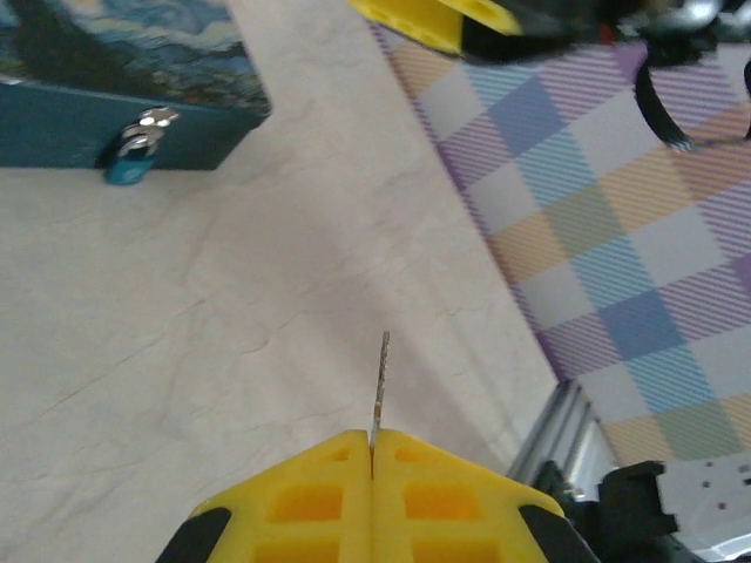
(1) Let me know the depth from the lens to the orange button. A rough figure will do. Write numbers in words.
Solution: not in frame
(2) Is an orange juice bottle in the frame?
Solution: no
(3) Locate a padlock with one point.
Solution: <133, 157>
